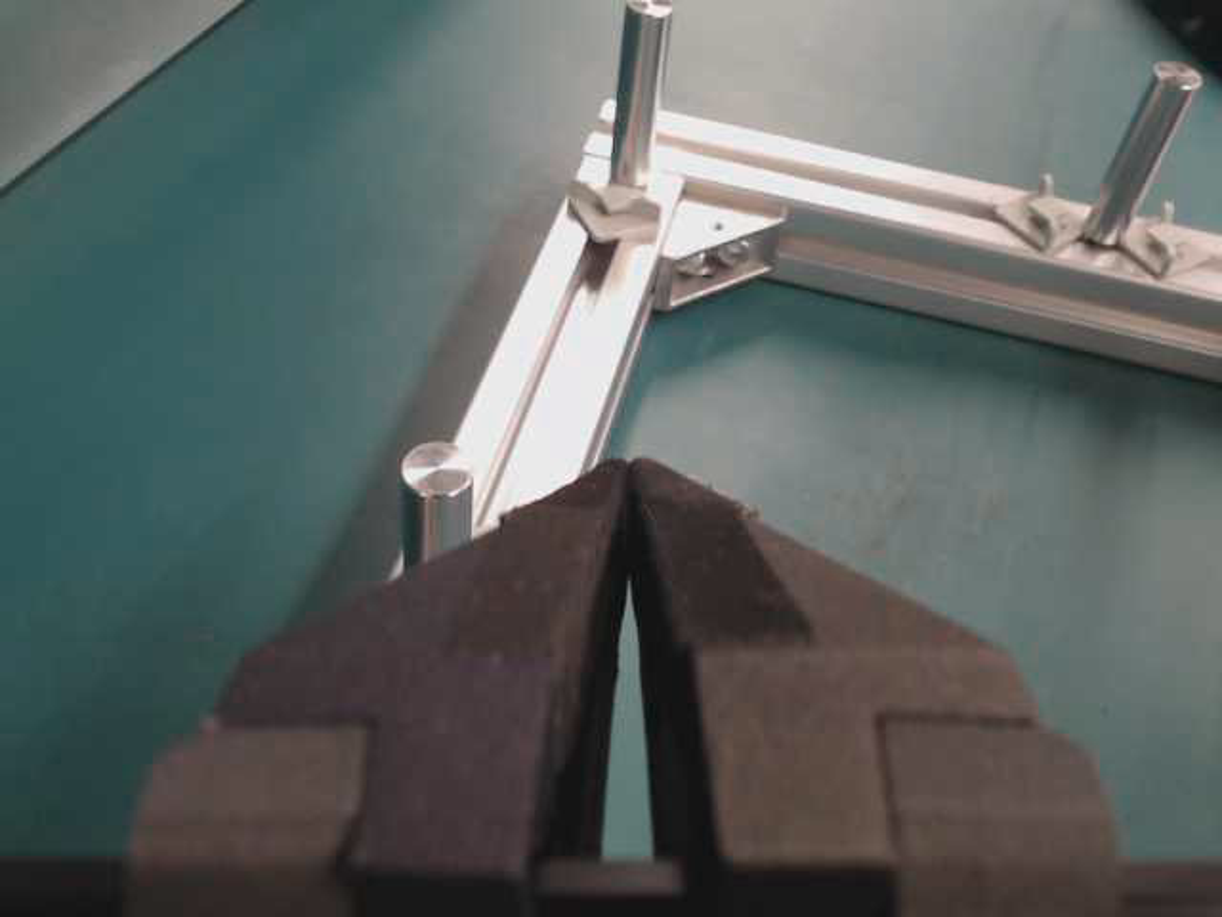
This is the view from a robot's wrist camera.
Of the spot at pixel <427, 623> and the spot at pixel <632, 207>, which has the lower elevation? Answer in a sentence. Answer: The spot at pixel <632, 207> is lower.
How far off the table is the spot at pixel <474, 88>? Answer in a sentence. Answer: It's 0.0 cm up.
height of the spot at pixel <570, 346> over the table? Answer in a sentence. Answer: Its height is 2.2 cm.
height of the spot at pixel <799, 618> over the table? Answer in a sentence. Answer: Its height is 16.7 cm.
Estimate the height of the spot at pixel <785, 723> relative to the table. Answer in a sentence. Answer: Its height is 17.3 cm.
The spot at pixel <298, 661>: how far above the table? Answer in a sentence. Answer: It's 16.6 cm up.
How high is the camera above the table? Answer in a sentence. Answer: It's 22.7 cm up.
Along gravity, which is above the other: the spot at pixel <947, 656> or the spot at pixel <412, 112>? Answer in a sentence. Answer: It's the spot at pixel <947, 656>.
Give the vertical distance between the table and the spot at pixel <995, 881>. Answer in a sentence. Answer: Its height is 17.6 cm.
